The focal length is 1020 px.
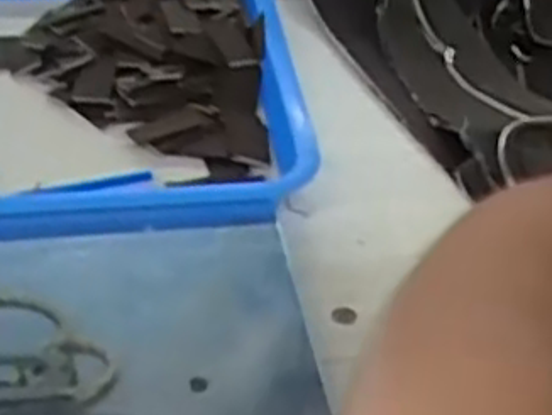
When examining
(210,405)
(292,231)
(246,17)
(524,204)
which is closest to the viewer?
(524,204)

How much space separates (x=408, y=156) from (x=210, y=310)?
0.191 meters

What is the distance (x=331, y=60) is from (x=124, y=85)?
13.9cm

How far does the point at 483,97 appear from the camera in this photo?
2.171 ft

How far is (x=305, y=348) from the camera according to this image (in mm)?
443

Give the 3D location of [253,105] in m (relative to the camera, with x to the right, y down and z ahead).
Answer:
(-0.013, -0.059, 0.599)

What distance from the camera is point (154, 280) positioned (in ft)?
1.537

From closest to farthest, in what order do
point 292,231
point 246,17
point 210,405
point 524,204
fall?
1. point 524,204
2. point 210,405
3. point 292,231
4. point 246,17

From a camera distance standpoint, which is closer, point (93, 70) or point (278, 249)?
point (278, 249)

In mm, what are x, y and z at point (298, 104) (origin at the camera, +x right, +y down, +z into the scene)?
(13, -59, 584)

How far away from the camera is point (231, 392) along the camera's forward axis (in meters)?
0.415

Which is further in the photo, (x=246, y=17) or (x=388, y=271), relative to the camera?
(x=246, y=17)

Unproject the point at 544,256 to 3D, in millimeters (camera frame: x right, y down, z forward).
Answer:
(80, 15, 304)

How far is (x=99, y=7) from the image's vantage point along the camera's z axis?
0.661m

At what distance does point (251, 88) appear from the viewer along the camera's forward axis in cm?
60.7

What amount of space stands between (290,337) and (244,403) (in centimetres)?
4.5

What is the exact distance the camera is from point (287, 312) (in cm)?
45.9

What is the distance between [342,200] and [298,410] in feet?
0.587

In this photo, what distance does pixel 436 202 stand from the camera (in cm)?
55.6

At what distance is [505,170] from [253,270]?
0.513ft

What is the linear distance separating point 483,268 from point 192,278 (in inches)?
7.59

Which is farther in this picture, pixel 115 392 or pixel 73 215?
pixel 73 215

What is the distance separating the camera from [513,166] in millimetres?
538
